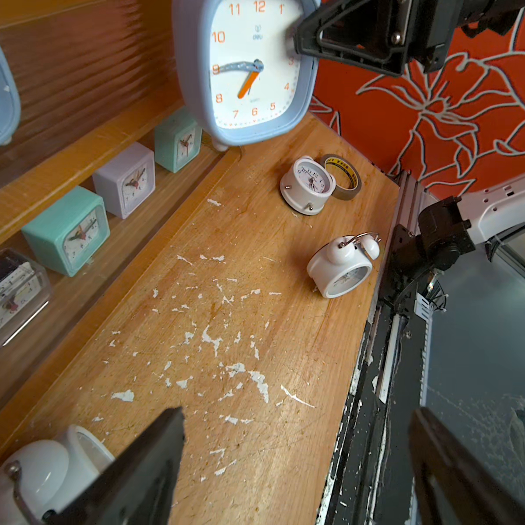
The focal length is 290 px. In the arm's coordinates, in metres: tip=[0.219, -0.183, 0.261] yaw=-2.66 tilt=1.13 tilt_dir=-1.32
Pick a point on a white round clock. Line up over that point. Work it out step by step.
White round clock: pixel (339, 268)
Spot straight below the gripper: (177, 454)
Gap right in the image ≈ 0.150 m
Gap up in the image ≈ 0.192 m
Image right, in the arm's axes = (cos(yaw), sin(yaw)) = (cos(-2.66), sin(-2.66)) = (-0.886, -0.463)
Image up, in the arm's axes = (-sin(yaw), cos(yaw)) = (0.463, -0.886)
Move = gap right × image right + gap up × image up = 0.150 × (-0.886, -0.463) + 0.192 × (0.463, -0.886) = (-0.044, -0.240) m
Goal = tip + move = (0.219, -0.183) + (-0.044, -0.240) = (0.175, -0.423) m
Distance to move = √((-0.044)² + (-0.240)²) = 0.244 m
Lined up before the move (within 0.02 m)? 0.244 ≥ 0.02, so no
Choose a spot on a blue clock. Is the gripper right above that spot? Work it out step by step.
Blue clock: pixel (246, 81)
Spot straight below the gripper: (177, 454)
Gap right in the image ≈ -0.030 m (measured parallel to the ground, though from here the point appears right of the landing spot)
Gap up in the image ≈ 0.209 m
Image right, in the arm's axes = (cos(yaw), sin(yaw)) = (cos(-2.66), sin(-2.66)) = (-0.886, -0.463)
Image up, in the arm's axes = (-sin(yaw), cos(yaw)) = (0.463, -0.886)
Move = gap right × image right + gap up × image up = -0.030 × (-0.886, -0.463) + 0.209 × (0.463, -0.886) = (0.123, -0.171) m
Goal = tip + move = (0.219, -0.183) + (0.123, -0.171) = (0.342, -0.354) m
Distance to move = √(0.123² + (-0.171)²) = 0.211 m
Lined up (within 0.02 m)? 0.211 ≥ 0.02, so no
